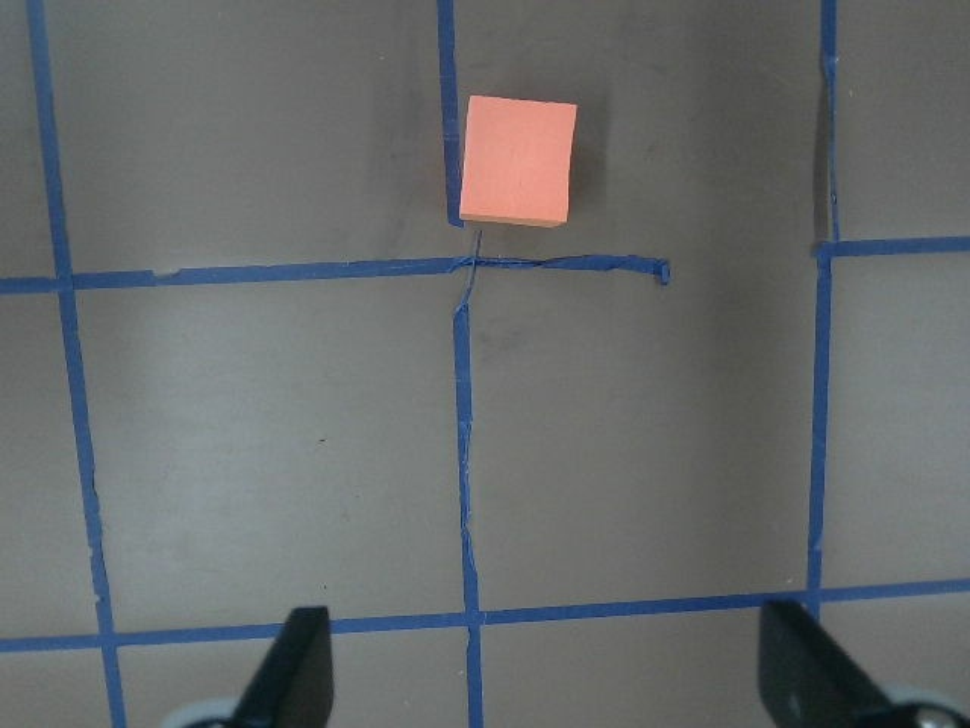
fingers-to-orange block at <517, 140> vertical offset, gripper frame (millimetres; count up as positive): 156
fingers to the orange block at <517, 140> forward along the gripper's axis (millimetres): 236
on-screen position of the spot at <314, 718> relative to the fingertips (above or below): below
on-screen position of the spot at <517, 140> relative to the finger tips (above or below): above
